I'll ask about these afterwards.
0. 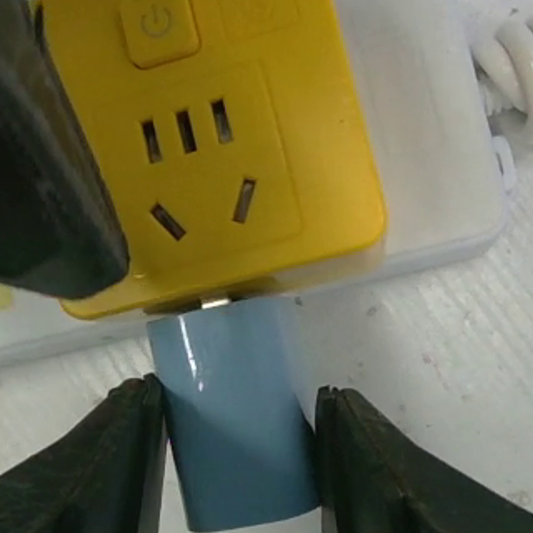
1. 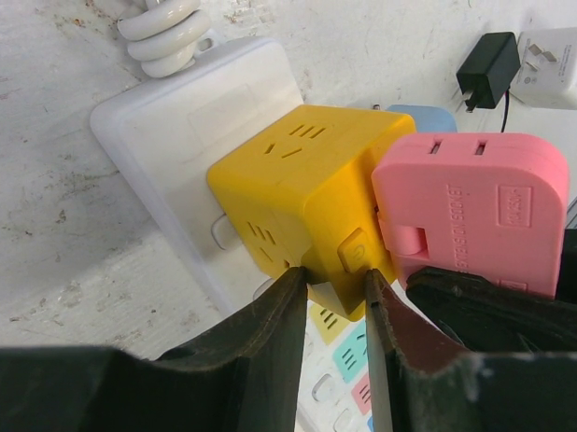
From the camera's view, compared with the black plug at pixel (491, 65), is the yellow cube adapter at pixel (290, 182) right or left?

Left.

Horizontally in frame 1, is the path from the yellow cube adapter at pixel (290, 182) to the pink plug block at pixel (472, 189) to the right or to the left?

Right.

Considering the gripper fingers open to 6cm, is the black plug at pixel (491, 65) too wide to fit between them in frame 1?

No.

